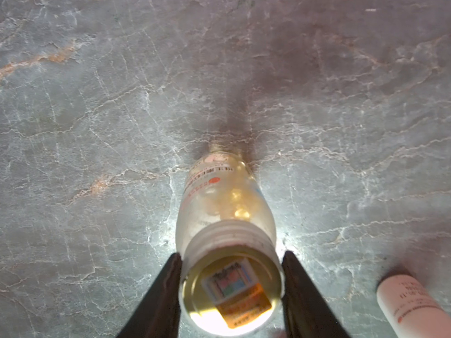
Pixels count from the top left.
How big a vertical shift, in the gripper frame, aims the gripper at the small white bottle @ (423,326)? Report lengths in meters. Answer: 0.078 m down
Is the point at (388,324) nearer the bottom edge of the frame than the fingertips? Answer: yes
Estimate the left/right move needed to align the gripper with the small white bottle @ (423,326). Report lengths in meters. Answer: 0.124 m to the right
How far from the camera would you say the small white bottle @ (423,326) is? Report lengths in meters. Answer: 0.145 m
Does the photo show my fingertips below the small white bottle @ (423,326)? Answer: no
